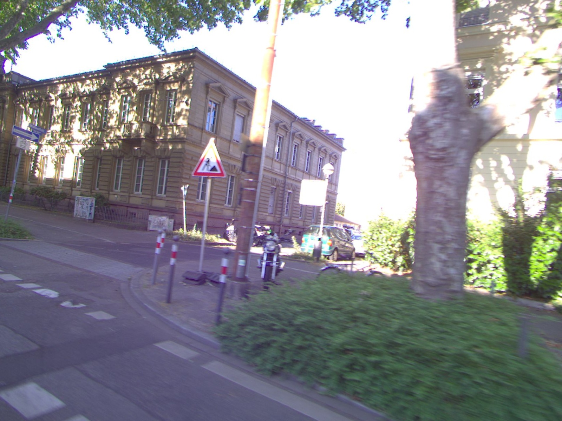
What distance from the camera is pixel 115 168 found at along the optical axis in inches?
928

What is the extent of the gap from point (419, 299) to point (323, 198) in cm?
888

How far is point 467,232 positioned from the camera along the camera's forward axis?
454 centimetres

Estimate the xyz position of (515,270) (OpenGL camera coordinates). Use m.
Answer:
(6.65, -1.64, -10.20)

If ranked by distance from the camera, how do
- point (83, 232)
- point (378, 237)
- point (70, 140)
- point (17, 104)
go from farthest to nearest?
1. point (17, 104)
2. point (70, 140)
3. point (83, 232)
4. point (378, 237)

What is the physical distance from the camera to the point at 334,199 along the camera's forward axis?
129ft

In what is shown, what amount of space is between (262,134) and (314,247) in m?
7.27

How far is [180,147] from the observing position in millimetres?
20508

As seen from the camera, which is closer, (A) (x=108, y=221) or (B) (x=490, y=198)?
(B) (x=490, y=198)

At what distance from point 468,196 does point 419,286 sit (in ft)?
4.17

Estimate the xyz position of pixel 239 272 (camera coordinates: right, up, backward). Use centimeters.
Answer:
(-76, -107, -618)

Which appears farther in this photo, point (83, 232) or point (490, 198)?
point (83, 232)

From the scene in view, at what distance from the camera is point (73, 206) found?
21.0m

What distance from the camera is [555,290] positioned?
31.9ft

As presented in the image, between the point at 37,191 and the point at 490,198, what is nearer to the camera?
the point at 490,198

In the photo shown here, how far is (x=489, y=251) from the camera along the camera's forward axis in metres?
10.8

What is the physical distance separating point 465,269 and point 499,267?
725 cm

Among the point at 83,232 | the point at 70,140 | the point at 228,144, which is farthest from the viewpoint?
the point at 70,140

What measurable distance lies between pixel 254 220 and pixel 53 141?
28.9m

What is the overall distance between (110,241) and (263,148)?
31.4ft

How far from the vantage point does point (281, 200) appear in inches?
1178

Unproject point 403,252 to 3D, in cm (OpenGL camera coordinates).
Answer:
(411, -139, -1194)

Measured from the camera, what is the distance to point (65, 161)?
1063 inches
